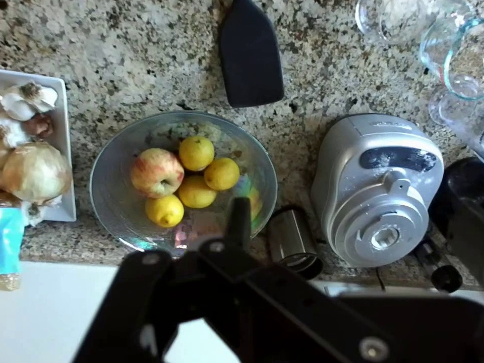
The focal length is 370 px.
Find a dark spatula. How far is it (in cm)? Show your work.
Position in the image: (252, 72)
Edge pixels: (220, 57), (277, 47)
Size in the image = sqrt((277 - 220)^2 + (57 - 47)^2) = 58 px
Actual size: about 9.0 cm
Depth = focal length * actual size / size in the image = 370 * 9.0 / 58 = 57.4 cm
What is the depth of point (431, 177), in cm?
62.7
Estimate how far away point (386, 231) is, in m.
0.626
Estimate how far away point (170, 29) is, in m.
0.551
